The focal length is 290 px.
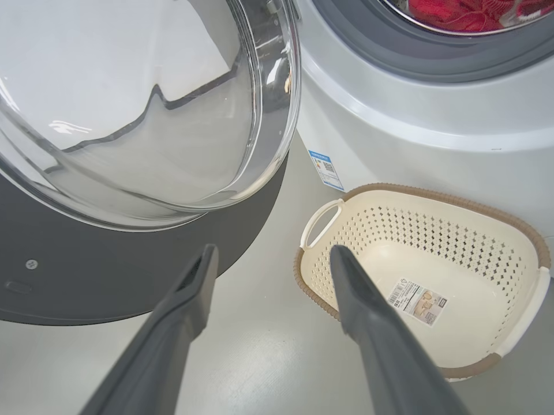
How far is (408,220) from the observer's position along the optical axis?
46.7 cm

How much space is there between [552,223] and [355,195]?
239mm

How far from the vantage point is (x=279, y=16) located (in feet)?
0.81

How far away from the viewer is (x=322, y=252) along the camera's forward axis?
1.533 feet

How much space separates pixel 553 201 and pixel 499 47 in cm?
16.4

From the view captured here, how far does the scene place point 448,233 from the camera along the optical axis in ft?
1.40

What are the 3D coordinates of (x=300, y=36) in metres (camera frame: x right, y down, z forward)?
(0.033, -0.239, 0.389)

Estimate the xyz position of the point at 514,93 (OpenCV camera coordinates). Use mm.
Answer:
(216, -104, 258)

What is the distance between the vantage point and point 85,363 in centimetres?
55.5

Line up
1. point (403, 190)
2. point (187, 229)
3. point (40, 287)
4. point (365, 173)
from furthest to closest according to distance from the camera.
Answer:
point (365, 173) → point (403, 190) → point (187, 229) → point (40, 287)

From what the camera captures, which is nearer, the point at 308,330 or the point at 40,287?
the point at 40,287

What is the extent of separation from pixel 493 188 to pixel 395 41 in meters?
0.21

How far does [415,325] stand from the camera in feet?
1.38

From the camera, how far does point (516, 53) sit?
9.12 inches

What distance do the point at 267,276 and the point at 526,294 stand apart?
410 millimetres

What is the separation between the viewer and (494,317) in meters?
0.38

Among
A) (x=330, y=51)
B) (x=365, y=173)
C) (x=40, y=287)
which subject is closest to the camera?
(x=40, y=287)

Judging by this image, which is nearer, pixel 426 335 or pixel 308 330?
pixel 426 335

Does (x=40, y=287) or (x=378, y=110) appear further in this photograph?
(x=378, y=110)

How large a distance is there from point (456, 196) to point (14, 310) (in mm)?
475

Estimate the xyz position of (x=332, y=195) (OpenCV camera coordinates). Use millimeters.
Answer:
(127, -27, 668)

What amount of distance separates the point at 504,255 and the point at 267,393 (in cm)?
38.8

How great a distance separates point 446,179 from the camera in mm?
378
